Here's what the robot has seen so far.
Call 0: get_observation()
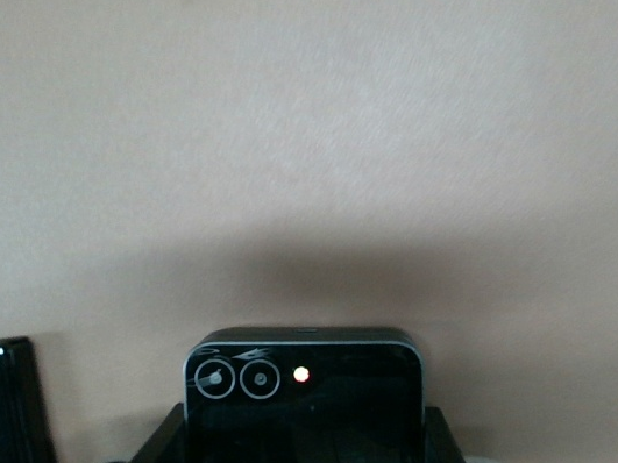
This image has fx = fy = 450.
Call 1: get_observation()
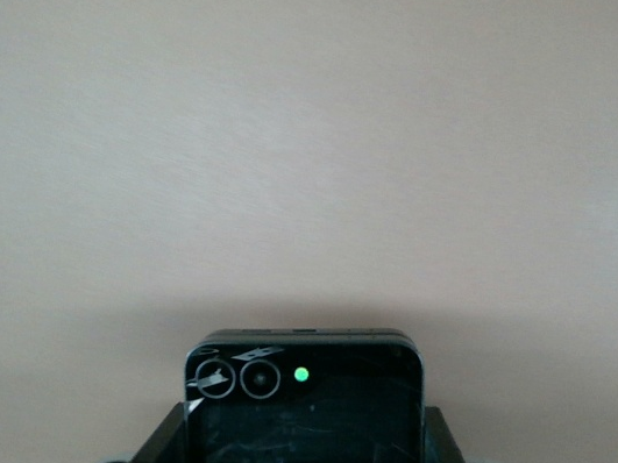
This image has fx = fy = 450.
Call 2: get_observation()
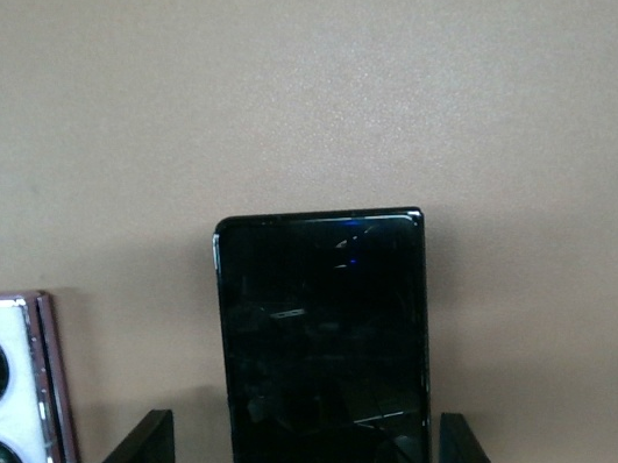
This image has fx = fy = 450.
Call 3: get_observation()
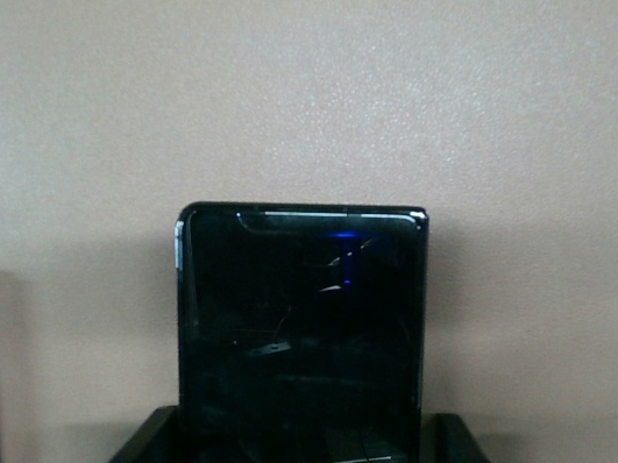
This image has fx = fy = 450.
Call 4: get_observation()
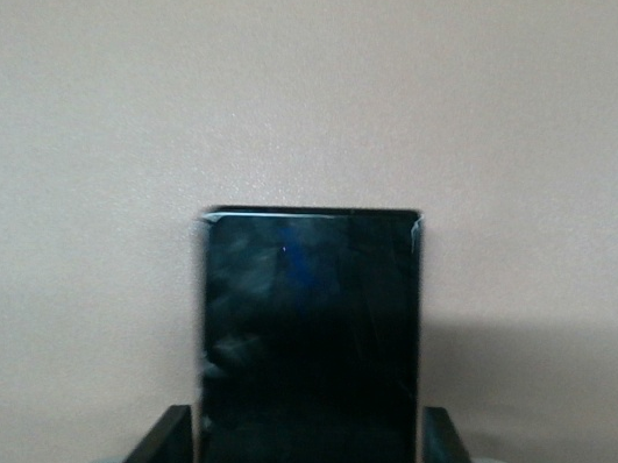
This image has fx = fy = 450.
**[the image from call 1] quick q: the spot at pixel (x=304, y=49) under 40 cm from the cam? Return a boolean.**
True

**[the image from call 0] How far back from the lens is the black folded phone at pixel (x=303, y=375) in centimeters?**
~13.1 cm.

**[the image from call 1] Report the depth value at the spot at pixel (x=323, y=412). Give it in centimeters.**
~12.8 cm.

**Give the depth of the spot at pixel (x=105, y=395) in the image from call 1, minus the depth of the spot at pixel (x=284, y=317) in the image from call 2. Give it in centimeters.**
7.1 cm.

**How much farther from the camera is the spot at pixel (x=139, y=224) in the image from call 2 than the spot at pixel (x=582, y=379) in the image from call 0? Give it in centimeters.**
2.5 cm.

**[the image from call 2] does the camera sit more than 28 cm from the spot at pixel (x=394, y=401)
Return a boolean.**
False

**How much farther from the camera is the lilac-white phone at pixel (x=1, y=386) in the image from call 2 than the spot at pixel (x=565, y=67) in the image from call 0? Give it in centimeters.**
2.4 cm.

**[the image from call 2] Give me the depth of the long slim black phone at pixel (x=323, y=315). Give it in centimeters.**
~15.1 cm.

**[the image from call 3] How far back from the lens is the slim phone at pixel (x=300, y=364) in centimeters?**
~12.6 cm.

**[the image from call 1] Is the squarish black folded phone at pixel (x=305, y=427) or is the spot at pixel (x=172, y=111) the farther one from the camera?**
The spot at pixel (x=172, y=111).

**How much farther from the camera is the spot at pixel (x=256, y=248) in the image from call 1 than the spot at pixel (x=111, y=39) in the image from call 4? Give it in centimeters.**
4.5 cm.

